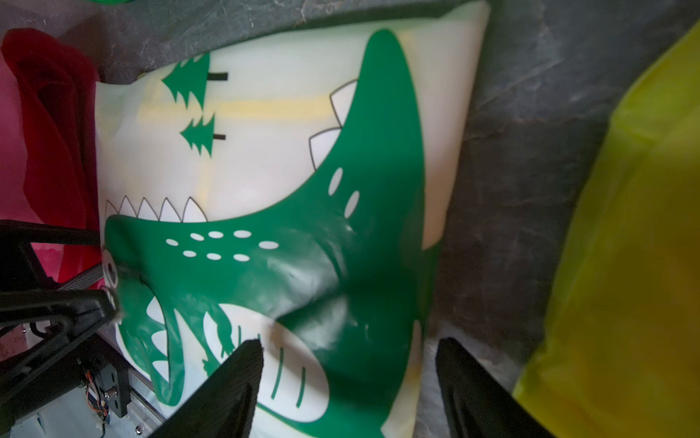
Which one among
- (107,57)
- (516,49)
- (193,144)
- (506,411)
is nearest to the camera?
(506,411)

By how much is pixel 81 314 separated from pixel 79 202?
0.153 meters

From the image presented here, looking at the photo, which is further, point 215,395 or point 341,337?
point 341,337

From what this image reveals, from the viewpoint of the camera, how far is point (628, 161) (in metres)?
0.068

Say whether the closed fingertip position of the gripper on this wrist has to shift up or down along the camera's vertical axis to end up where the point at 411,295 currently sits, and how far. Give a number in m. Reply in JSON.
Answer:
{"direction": "up", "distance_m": 0.026}

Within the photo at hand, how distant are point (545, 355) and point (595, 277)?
33 millimetres

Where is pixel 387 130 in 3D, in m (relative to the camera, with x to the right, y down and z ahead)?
(0.013, -0.025, 0.076)

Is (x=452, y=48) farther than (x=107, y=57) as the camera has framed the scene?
No

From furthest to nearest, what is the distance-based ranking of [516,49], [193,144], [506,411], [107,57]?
[107,57]
[193,144]
[516,49]
[506,411]

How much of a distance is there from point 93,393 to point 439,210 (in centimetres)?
44.7

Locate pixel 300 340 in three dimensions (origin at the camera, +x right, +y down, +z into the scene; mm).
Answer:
(-18, 46, 98)

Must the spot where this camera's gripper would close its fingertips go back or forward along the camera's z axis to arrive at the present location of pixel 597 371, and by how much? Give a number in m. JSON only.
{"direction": "back", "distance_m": 0.019}

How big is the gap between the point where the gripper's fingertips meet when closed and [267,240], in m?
0.052

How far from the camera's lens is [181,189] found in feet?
0.377

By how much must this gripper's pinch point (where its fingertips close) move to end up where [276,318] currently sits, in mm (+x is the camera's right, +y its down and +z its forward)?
(-29, -11, 7)

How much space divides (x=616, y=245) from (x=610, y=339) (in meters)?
0.027

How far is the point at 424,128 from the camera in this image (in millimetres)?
74

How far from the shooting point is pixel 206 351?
12.6cm

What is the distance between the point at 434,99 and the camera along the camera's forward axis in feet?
0.239

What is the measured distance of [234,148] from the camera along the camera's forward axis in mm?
99

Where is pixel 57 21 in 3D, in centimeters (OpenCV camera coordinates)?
(-28.1, -17.7, 23.8)

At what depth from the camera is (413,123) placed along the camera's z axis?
74 mm

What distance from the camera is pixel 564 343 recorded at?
0.083 m

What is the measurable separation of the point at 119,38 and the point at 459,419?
31.3 cm

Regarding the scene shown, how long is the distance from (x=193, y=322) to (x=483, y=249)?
14.3 centimetres

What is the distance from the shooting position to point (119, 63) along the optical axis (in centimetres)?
20.0

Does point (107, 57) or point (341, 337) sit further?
point (107, 57)
